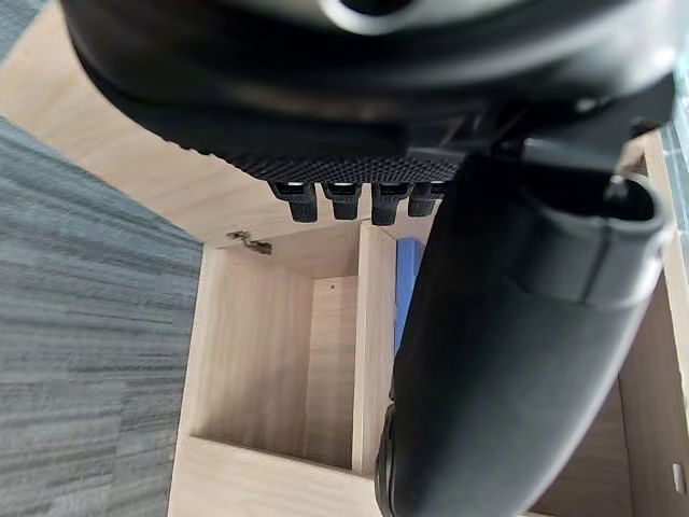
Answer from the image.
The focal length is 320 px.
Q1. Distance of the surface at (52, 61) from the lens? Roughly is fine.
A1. 36 cm

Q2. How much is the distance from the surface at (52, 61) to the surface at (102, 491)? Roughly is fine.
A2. 70 cm

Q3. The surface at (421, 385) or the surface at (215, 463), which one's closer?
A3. the surface at (421, 385)

